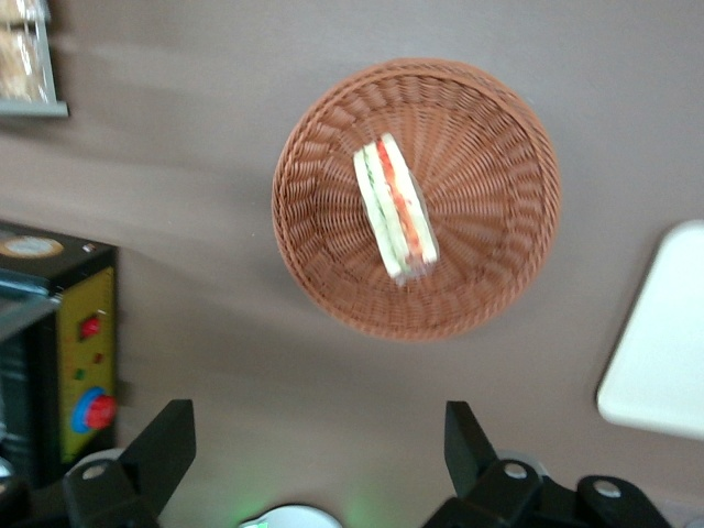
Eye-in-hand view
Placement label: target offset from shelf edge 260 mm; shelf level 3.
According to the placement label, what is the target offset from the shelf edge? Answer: 260 mm
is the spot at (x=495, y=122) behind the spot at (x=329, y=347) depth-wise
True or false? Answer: False.
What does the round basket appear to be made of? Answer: Woven wicker
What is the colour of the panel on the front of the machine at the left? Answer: Yellow
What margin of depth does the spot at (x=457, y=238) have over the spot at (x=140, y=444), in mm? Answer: About 368 millimeters.
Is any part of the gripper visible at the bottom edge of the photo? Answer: Yes, black parts of the gripper are visible there.
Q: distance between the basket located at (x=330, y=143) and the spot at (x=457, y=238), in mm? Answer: About 175 millimeters.
